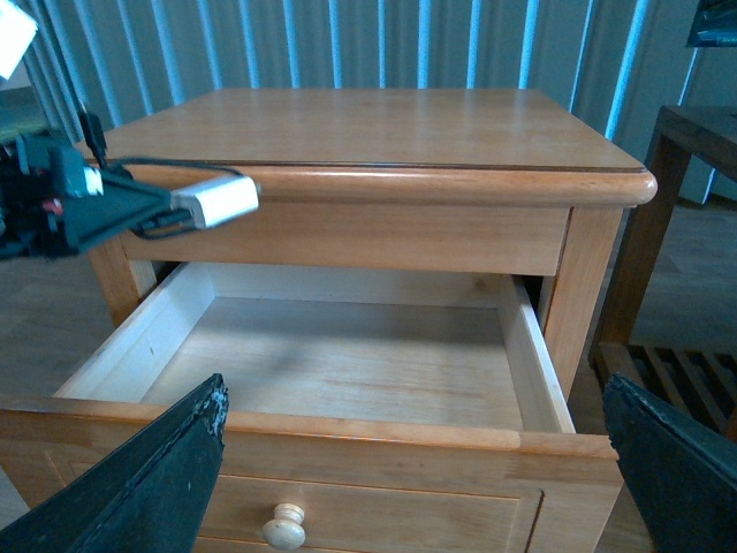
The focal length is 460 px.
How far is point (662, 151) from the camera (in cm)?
64.0
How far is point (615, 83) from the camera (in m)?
1.411
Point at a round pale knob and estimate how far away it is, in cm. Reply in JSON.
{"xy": [282, 532], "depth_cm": 26.2}
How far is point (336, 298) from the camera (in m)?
0.531
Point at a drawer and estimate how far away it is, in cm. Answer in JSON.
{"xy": [397, 406], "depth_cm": 39.8}
